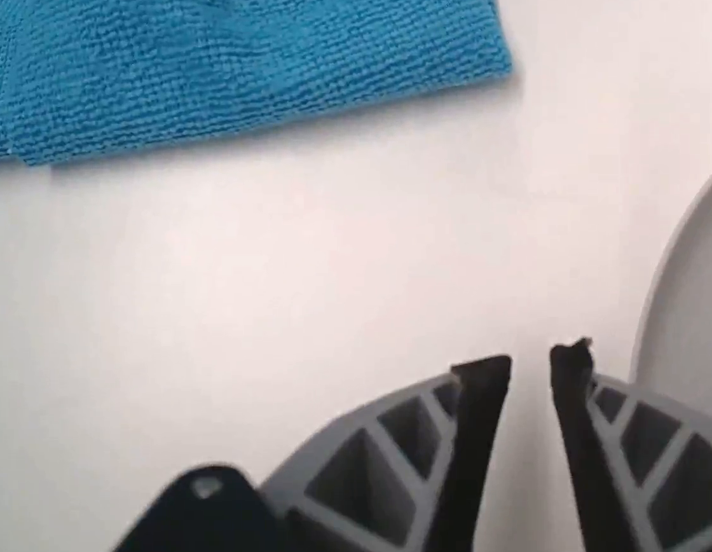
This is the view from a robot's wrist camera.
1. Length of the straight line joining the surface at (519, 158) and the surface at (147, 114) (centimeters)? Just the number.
9.3
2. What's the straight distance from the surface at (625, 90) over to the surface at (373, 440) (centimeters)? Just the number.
12.6
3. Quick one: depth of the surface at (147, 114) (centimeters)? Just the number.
15.5
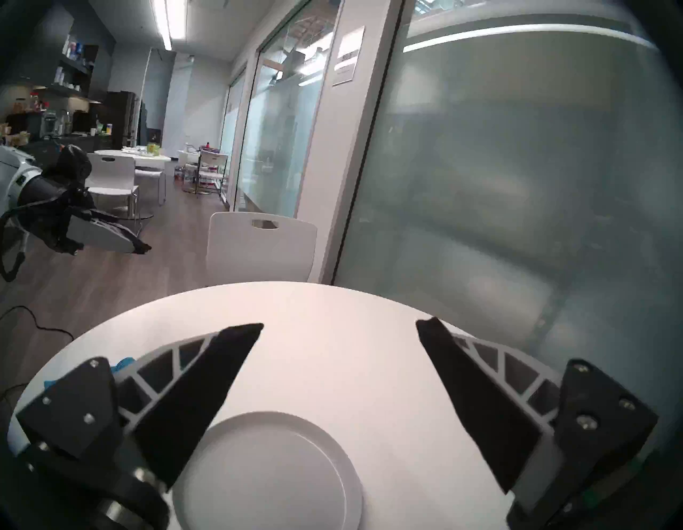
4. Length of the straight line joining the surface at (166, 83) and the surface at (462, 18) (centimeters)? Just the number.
561.0
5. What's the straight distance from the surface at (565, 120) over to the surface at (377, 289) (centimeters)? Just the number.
87.1
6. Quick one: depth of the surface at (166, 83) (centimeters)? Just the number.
421.2
